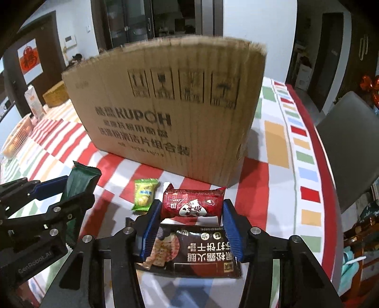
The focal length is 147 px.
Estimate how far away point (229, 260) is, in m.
0.11
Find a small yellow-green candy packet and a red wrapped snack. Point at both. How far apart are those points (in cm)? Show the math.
Small yellow-green candy packet: at (144, 194), depth: about 16.0 cm
Red wrapped snack: at (192, 205), depth: about 10.5 cm
Gap in the image plane: about 5.6 cm
Depth gap = 16.0 - 10.5 = 5.5 cm
Distance = sqrt(gap in the image plane^2 + depth gap^2) = sqrt(5.6^2 + 5.5^2) = 7.8 cm
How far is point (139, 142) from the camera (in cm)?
15.9
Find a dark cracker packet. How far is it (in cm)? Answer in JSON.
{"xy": [190, 251], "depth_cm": 12.0}
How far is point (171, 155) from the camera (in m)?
0.16
